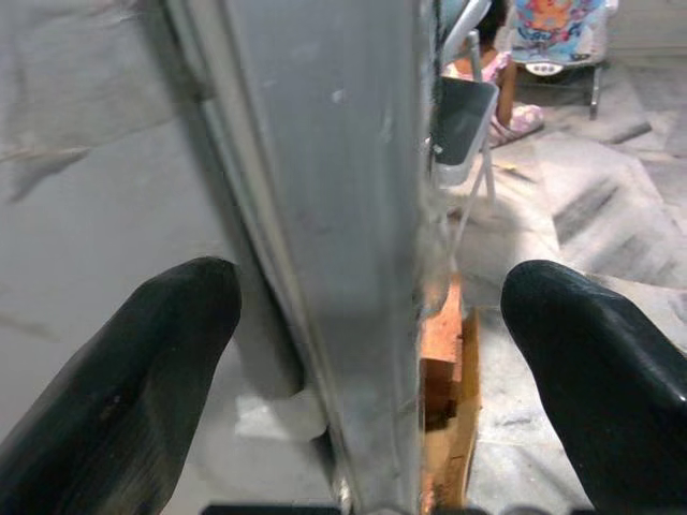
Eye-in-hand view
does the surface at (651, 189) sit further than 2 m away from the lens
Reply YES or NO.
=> NO
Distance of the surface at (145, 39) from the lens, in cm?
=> 6.9 cm.
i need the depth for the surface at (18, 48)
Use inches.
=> Close to 2.7 in.
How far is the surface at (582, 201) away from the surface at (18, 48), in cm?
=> ~133.2 cm
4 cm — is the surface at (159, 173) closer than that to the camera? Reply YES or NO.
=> NO
